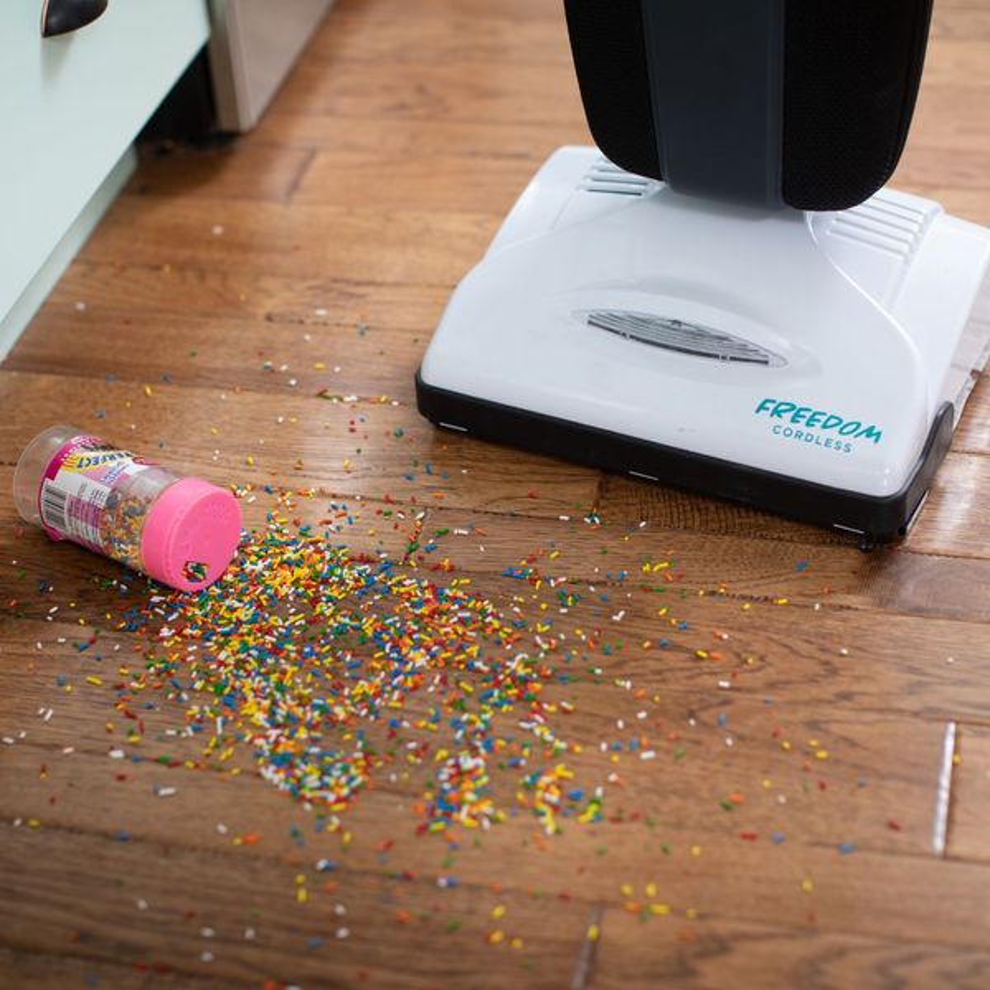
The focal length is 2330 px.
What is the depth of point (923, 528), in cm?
124.1
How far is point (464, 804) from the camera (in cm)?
111.0
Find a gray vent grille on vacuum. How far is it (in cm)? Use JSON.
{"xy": [682, 337], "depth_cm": 124.7}
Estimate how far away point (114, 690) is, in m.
1.173
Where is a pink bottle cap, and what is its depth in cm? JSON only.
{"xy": [190, 535], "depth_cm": 120.5}
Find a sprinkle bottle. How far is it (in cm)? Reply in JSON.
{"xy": [127, 509], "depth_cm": 120.7}
